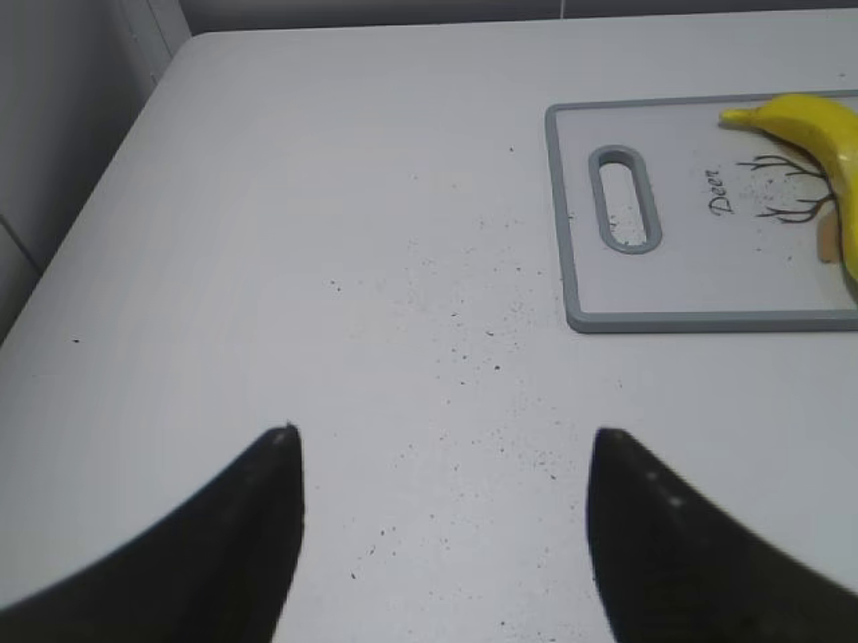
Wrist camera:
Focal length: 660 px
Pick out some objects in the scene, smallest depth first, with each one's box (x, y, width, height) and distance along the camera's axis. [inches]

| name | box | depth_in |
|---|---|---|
| gray cutting board | [546, 95, 312, 237] | 16.7 |
| yellow banana | [721, 94, 137, 186] | 17.9 |

